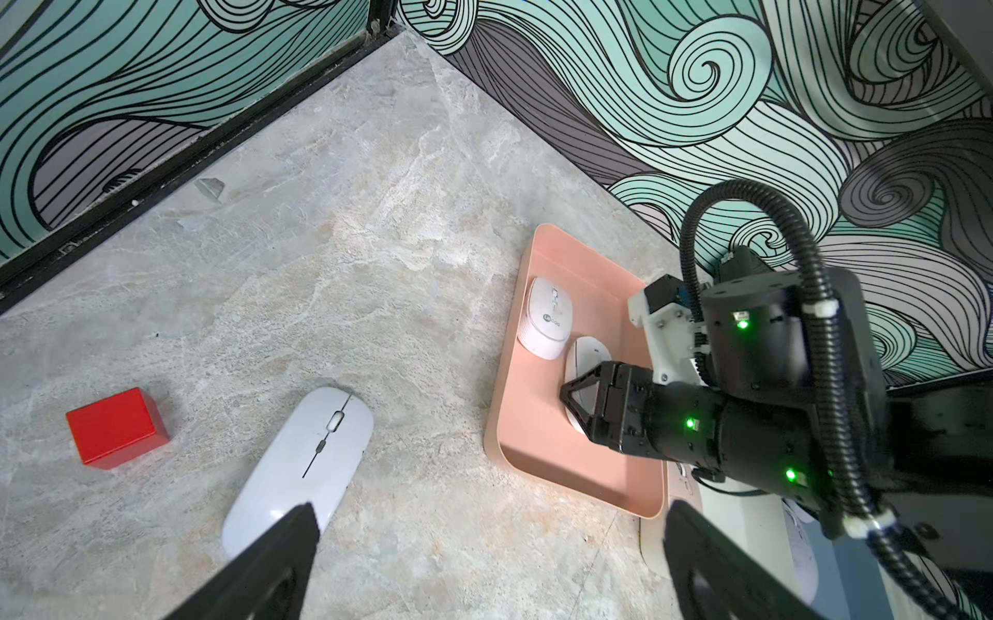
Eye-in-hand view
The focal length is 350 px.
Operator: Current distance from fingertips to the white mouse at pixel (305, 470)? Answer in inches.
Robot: 7.2in
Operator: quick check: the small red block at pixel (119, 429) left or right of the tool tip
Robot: left
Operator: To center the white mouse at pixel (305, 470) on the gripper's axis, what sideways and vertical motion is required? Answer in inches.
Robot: left 4.7in, then down 3.9in
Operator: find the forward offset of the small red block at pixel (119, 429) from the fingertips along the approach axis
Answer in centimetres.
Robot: 8.3cm
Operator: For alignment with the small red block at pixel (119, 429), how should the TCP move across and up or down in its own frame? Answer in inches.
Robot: left 8.1in, then down 2.0in
